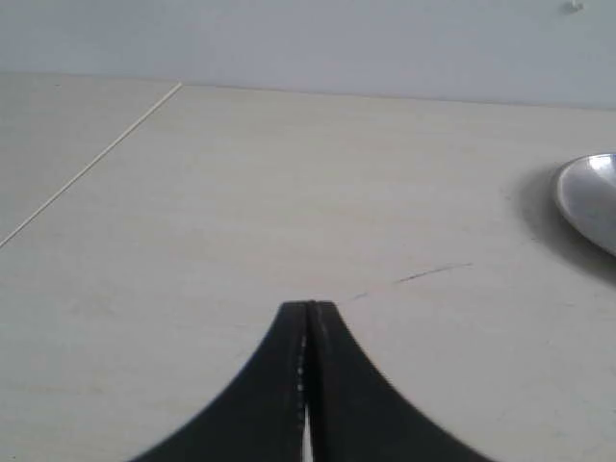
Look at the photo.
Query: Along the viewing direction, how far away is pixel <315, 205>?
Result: 0.466 m
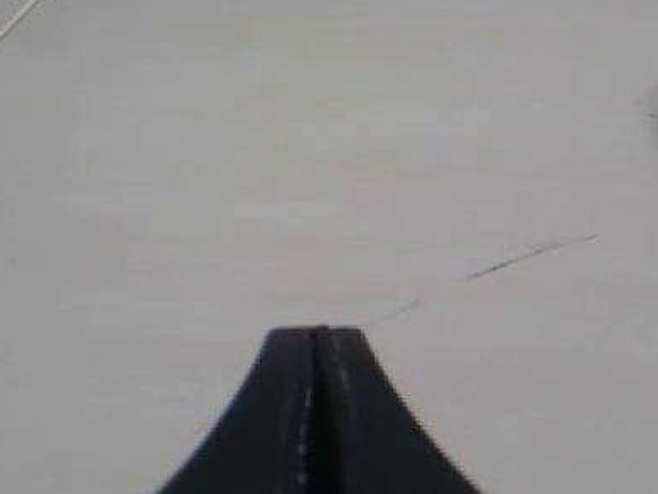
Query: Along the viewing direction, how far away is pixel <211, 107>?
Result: 0.512 m
